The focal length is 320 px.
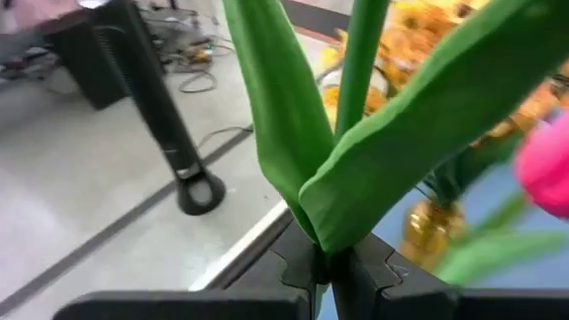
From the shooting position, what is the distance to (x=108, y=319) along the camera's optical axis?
0.115 ft

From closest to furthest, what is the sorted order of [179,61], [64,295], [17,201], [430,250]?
[430,250]
[64,295]
[17,201]
[179,61]

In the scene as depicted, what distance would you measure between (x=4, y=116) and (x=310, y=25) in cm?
247.1

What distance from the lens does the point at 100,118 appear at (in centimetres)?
223.3

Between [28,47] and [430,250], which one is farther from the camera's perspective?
[28,47]

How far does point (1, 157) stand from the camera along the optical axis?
2.088 meters

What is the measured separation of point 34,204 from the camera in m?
1.757

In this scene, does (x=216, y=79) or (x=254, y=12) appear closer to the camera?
(x=254, y=12)

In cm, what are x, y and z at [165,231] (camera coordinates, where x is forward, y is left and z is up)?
(151.9, 56.0, -33.8)

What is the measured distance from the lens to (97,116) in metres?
2.258

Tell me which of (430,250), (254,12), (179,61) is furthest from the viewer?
(179,61)

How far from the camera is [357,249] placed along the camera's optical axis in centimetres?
7.9

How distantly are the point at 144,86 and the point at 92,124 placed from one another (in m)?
1.360

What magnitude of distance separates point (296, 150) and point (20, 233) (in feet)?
6.797

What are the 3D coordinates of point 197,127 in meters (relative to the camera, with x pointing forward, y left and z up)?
(2.044, 0.548, 0.204)

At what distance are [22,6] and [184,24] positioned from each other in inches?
47.86

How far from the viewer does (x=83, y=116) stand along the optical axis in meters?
2.280

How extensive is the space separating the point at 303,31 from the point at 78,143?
6.235 ft

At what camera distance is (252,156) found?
1.787 metres

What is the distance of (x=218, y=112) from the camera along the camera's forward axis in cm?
212.2

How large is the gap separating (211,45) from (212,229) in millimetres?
1839

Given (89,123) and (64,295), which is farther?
(89,123)

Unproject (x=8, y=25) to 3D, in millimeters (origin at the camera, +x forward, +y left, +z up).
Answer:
(2171, 1818, 885)
